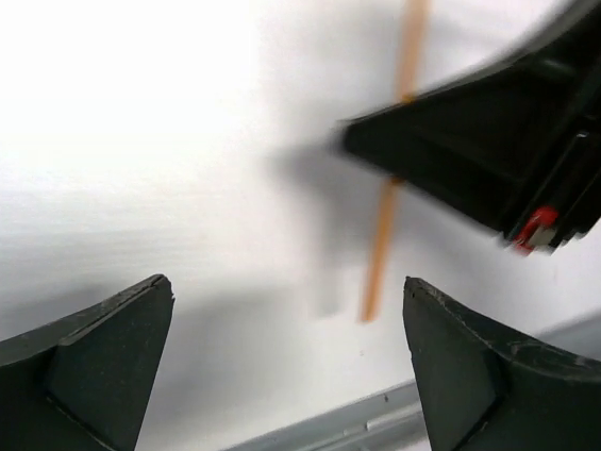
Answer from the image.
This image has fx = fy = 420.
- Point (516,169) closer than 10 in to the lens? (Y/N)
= Y
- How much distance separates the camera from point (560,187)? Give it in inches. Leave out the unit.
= 5.7
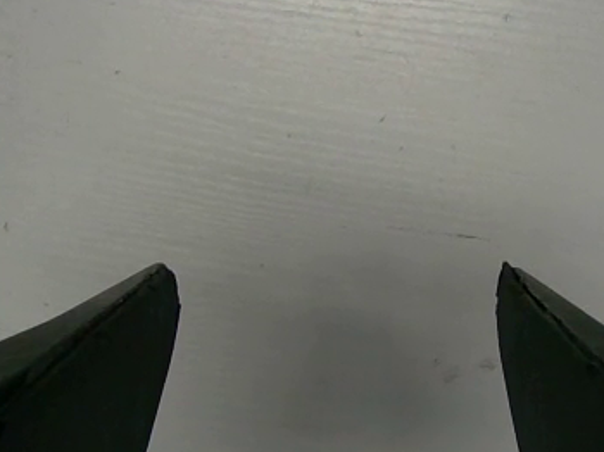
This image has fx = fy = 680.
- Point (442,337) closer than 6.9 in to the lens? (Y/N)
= N
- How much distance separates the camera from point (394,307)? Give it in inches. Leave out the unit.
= 10.2
